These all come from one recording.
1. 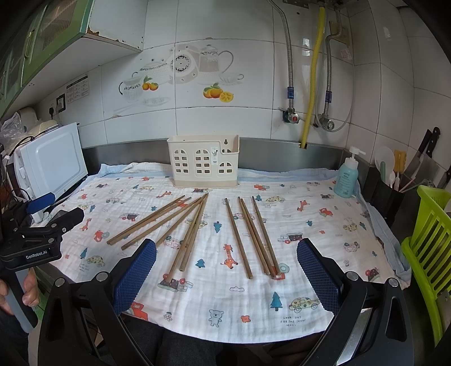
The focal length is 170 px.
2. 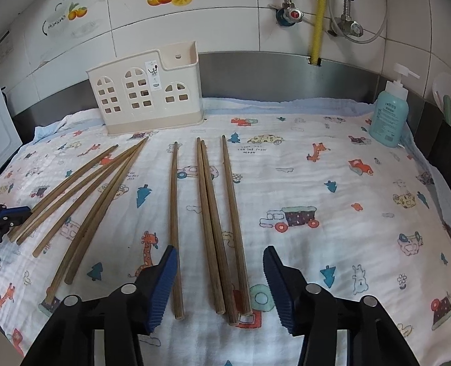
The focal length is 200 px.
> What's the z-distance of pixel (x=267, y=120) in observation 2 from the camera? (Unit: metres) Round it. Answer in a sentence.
It's 0.34 m away.
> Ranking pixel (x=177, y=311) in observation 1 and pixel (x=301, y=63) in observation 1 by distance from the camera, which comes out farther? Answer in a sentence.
Pixel (x=301, y=63) in observation 1 sits farther back.
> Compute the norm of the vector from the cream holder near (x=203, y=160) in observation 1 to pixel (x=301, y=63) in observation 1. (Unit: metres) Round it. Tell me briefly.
Estimated: 0.47 m.
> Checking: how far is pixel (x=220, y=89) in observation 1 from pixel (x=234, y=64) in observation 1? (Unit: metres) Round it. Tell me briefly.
Looks like 0.10 m.
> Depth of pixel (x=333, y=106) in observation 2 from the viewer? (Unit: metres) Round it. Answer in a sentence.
The depth is 0.39 m.
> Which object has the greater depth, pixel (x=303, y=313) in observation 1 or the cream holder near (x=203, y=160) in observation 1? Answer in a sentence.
The cream holder near (x=203, y=160) in observation 1 sits farther back.
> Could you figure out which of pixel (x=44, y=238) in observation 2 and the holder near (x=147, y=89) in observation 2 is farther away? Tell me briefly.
The holder near (x=147, y=89) in observation 2.
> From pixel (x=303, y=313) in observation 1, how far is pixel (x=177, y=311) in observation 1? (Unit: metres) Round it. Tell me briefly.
Roughly 0.18 m.
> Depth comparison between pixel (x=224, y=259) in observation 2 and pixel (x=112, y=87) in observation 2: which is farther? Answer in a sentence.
It would be pixel (x=112, y=87) in observation 2.
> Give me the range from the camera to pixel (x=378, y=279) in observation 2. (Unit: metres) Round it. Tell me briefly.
About 0.12 m.
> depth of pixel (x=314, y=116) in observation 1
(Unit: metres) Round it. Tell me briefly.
Roughly 0.51 m.
